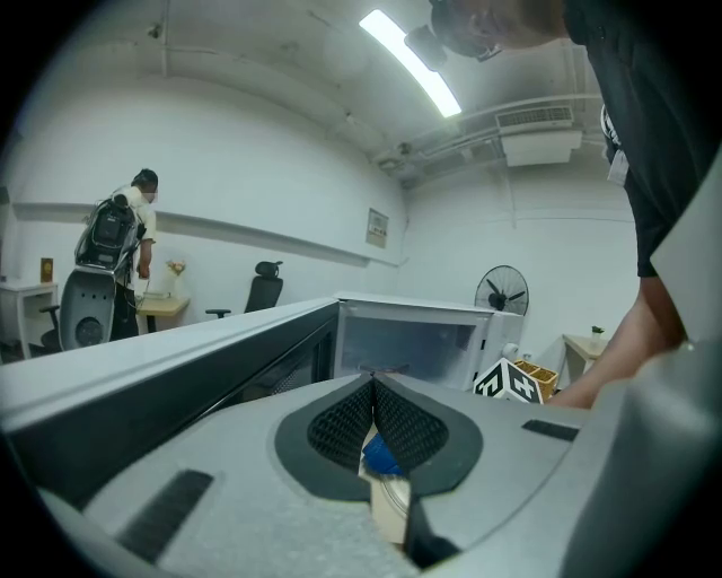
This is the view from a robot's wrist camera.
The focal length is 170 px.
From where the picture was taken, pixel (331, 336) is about 0.8 ft away.
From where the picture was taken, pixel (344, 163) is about 6.7 ft away.
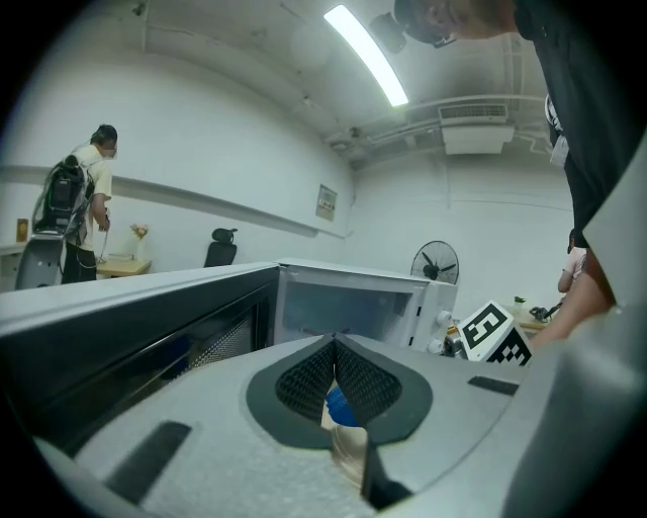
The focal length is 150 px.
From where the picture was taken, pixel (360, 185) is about 9.4 ft away.
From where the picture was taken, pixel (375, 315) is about 1.5 ft away.
